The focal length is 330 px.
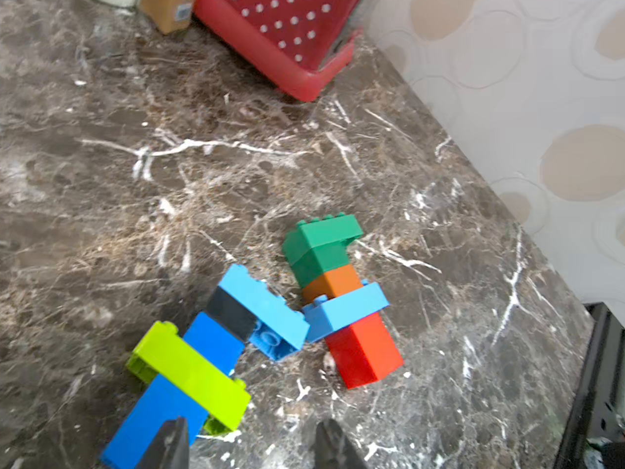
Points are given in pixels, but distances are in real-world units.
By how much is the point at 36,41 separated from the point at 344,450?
33.7cm

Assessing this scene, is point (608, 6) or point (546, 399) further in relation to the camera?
point (608, 6)

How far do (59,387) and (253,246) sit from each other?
15.7cm

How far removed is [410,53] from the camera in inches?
27.03

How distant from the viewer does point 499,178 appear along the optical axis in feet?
2.143

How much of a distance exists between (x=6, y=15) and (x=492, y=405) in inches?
20.68

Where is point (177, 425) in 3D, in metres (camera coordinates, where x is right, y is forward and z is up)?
(-0.037, 0.083, -0.049)

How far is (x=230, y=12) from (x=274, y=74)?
0.238 ft

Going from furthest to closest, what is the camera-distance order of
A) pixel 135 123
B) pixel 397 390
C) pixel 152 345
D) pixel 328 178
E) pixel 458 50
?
pixel 458 50 > pixel 328 178 > pixel 397 390 > pixel 135 123 > pixel 152 345

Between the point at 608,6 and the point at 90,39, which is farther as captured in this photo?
the point at 608,6

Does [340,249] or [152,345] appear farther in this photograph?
[340,249]

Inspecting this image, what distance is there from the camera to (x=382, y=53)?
64.5 cm

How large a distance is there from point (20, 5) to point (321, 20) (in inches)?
10.42

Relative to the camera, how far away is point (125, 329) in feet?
0.580

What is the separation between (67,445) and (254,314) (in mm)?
114

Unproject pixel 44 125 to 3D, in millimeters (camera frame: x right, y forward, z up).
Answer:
(-189, 205, 73)

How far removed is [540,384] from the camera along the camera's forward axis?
40.2 cm

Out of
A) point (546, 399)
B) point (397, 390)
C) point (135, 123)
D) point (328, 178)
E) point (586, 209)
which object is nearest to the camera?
point (135, 123)

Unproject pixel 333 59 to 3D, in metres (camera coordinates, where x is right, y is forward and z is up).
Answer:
(0.020, 0.405, 0.190)

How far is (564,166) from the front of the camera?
603 mm

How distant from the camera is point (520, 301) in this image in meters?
0.469

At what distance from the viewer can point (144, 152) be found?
9.62 inches

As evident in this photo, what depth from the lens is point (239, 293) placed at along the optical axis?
19.8 cm
